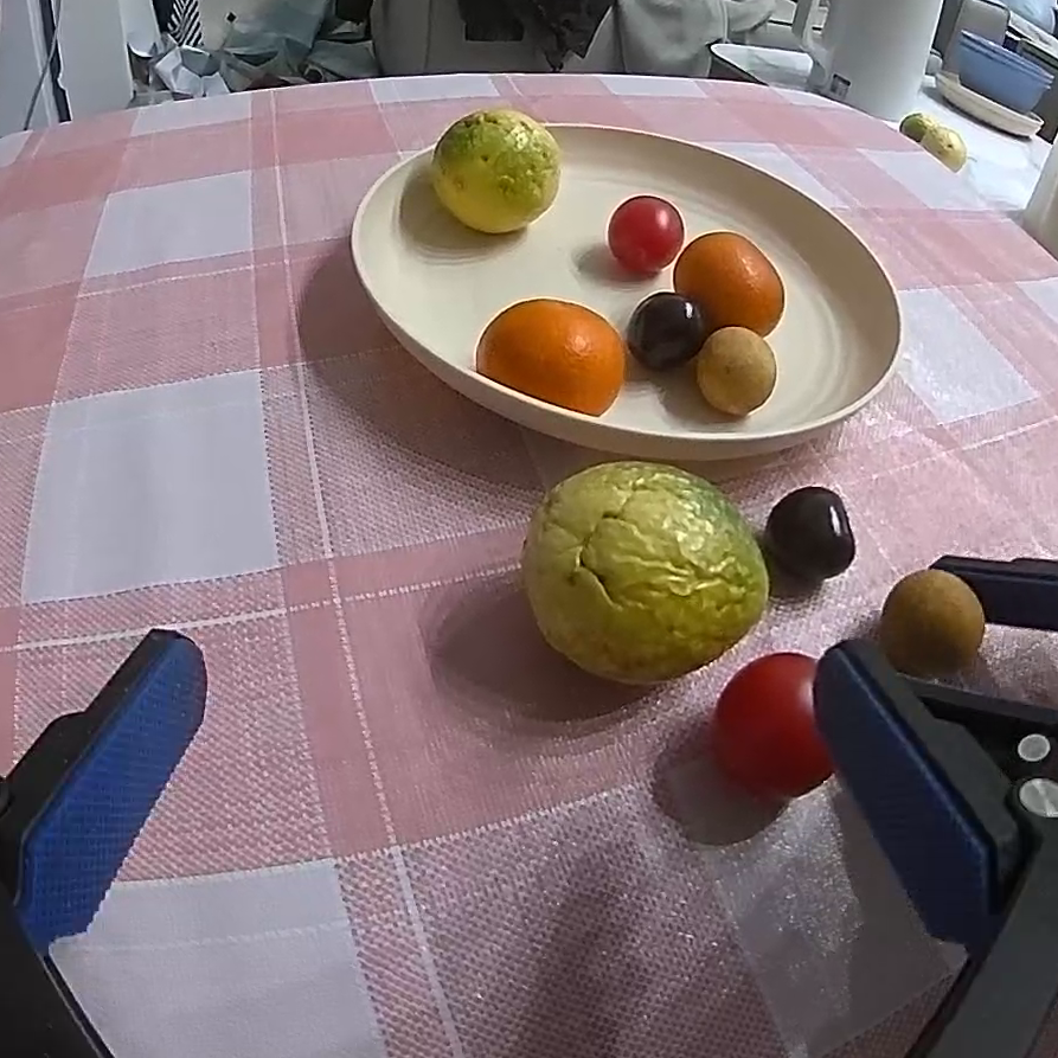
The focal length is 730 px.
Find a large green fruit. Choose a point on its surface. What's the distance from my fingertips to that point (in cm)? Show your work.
Where the fingertips would meet: at (506, 613), depth ≈ 13.1 cm
Large green fruit: at (642, 588), depth ≈ 13.4 cm
Ahead = object depth - fingertip depth = 13.4 - 13.1 = 0.3 cm
Right of the fingertips ≈ 2.6 cm
Down from the fingertips ≈ -0.4 cm
Total distance = √(ahead² + right² + down²) = √(0.3² + 2.6² + (-0.4)²) = 2.6 cm
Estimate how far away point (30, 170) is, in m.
0.32
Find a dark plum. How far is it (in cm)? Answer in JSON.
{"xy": [809, 533], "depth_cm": 17.5}
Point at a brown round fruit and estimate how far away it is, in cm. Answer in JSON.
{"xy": [931, 622], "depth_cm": 14.5}
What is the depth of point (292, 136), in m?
0.35
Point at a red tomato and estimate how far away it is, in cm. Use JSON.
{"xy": [770, 720], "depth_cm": 13.2}
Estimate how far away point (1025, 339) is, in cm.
28.2
